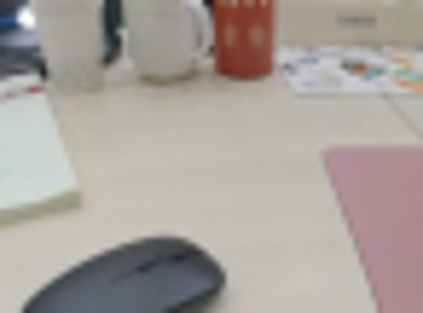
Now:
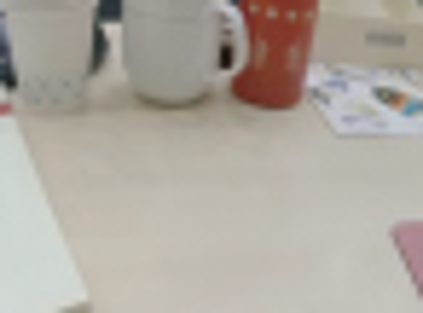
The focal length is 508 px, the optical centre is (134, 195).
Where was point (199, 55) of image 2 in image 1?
[182, 41]
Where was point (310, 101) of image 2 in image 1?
[280, 72]
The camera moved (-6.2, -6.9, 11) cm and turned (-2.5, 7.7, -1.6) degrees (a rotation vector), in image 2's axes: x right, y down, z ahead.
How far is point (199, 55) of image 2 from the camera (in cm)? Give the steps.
Same point in image 1: (182, 41)
Lens distortion: too large to triangulate
Estimated depth ≈ 37.0 cm
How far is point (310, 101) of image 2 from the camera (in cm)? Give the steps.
Same point in image 1: (280, 72)
Lens distortion: too large to triangulate
Estimated depth ≈ 42.0 cm
